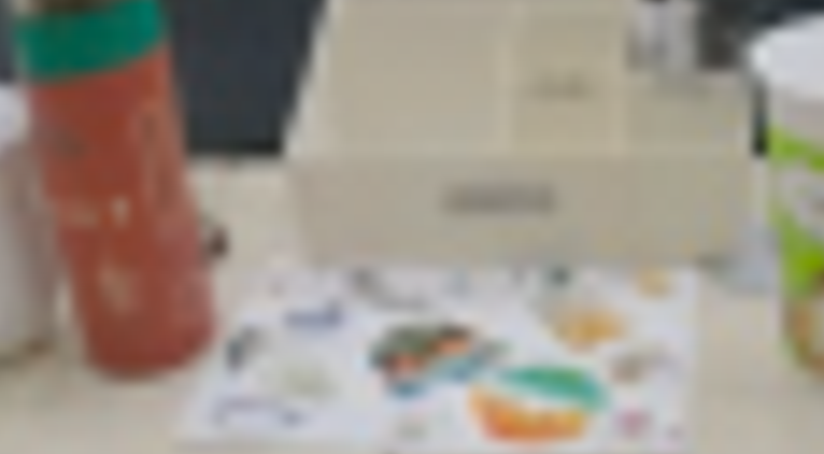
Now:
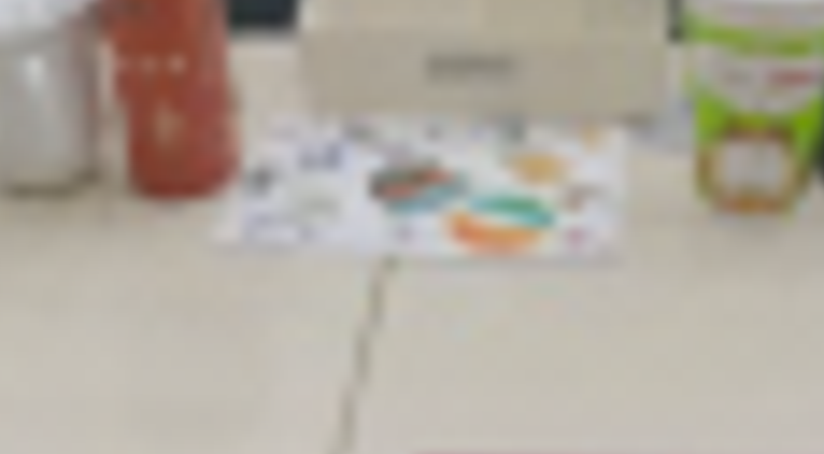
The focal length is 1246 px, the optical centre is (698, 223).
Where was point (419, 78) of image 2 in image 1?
[437, 214]
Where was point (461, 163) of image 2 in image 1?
[491, 322]
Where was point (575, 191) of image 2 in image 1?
[633, 358]
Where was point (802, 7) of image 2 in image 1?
out of view
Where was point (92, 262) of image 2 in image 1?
out of view
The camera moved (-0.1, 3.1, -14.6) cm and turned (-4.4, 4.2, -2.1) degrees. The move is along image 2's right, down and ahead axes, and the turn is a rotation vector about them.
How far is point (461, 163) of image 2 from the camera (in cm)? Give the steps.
Same point in image 1: (491, 322)
Lens distortion: small
With the camera's turn undone = (491, 322) rotated by (4.4, -4.2, 2.1) degrees = (395, 217)
Disparity in x = 395 − 461 = -66 px
Pixels from centre = 395 − 698 = -303 px
Depth = (focal length × move right − pixels from centre × move ahead) ÷ disparity = (1246 × (-0.1) − (-303) × (-14.6)) ÷ (-66) = (-124.6 − 4423.8) ÷ (-66) = -4548.4 ÷ (-66) = 68.9 cm
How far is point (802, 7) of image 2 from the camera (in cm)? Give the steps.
Same point in image 1: out of view, so can't triangulate
Depth by eye ≈ 58.4 cm
